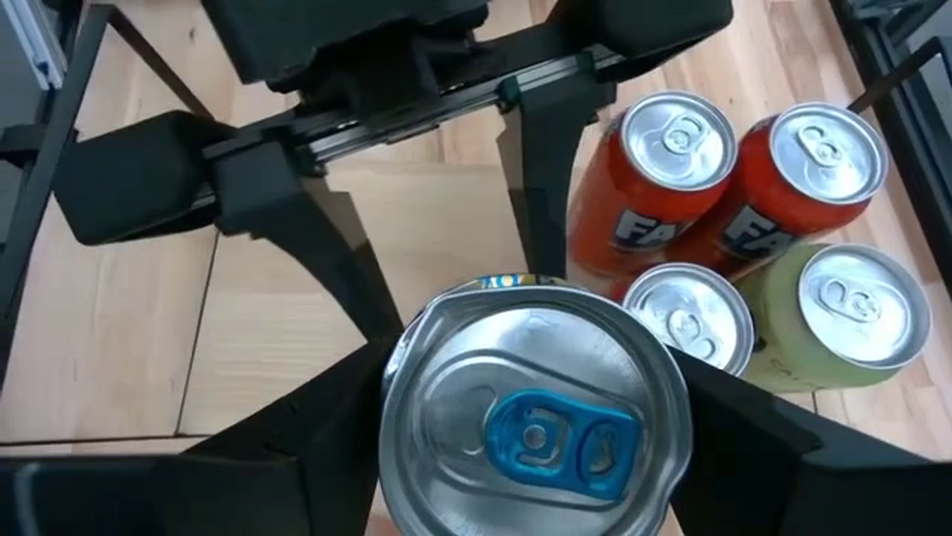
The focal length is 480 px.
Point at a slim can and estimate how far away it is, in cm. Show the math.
Location: (838, 302)
Edge pixels: (831, 247), (838, 388)
Size in pixels = √((838 - 831)² + (388 - 247)²) = 141 px
Real size ≈ 6.1 cm
Distance from the camera = focal length · real size / size in pixels = 480 · 6.1 / 141 = 20.8 cm
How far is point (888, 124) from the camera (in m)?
0.419
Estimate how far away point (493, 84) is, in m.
0.144
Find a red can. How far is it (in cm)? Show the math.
Location: (652, 185)
Edge pixels: (594, 158), (703, 213)
Size in pixels = √((703 - 594)² + (213 - 158)²) = 122 px
Real size ≈ 5.9 cm
Distance from the camera = focal length · real size / size in pixels = 480 · 5.9 / 122 = 23.2 cm
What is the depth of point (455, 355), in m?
0.076
